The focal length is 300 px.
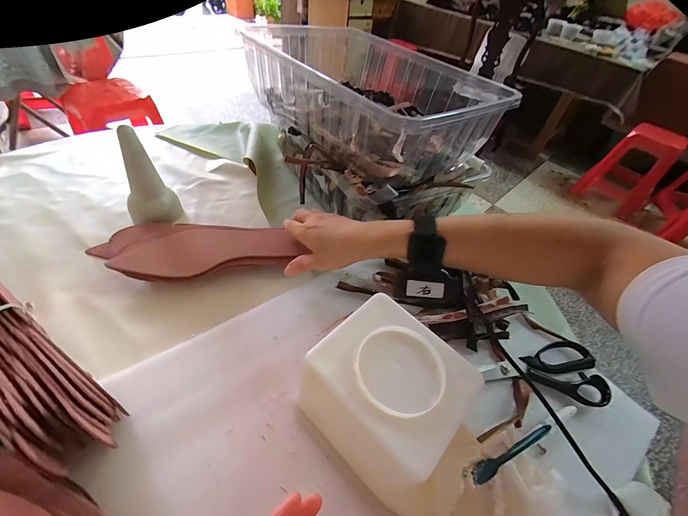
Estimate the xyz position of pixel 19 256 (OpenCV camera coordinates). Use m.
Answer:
(-0.408, -0.001, 0.377)

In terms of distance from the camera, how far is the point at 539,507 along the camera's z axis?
0.264 m

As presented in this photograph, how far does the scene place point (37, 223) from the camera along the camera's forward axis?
420mm

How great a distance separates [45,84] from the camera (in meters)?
1.119

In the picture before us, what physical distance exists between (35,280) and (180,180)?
9.61 inches

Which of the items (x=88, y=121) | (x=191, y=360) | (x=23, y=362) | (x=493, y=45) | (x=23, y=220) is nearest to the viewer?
(x=23, y=362)

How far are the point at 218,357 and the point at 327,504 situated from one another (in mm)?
173

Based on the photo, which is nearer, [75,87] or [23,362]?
[23,362]

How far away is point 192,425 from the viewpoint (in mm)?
275

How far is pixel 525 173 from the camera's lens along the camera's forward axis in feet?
7.473

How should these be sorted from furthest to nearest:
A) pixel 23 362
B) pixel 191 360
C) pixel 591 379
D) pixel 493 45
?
pixel 493 45 > pixel 591 379 > pixel 191 360 > pixel 23 362

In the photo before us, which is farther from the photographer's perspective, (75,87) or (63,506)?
(75,87)

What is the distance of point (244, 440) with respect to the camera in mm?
276

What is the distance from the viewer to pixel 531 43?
1732mm

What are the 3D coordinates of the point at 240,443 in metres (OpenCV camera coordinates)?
(-0.094, 0.169, 0.274)

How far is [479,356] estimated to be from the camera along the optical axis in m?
0.366

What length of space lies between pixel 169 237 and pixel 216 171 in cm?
19.9

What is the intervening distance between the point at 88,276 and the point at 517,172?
251.5 centimetres

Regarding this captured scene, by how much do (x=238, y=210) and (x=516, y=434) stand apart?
476 millimetres

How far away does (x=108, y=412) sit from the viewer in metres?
0.233

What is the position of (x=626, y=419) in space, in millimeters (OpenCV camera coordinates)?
(318, 182, 338)

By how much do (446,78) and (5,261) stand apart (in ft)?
2.171

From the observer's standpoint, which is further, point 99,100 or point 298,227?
point 99,100
